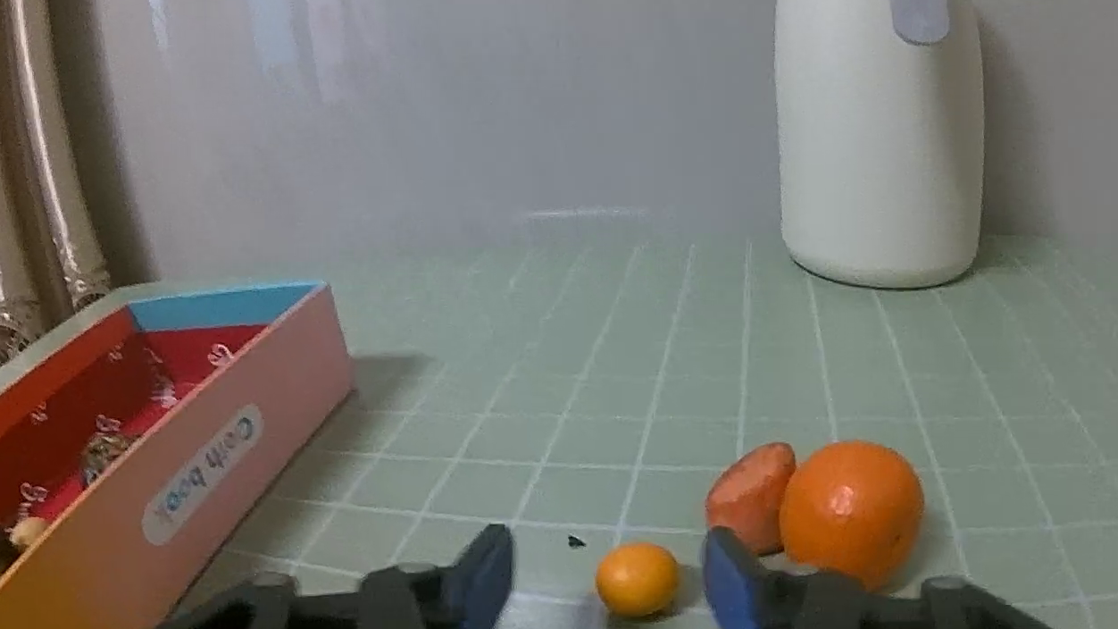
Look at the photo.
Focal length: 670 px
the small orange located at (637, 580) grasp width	2.4 cm
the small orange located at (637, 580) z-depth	17.2 cm
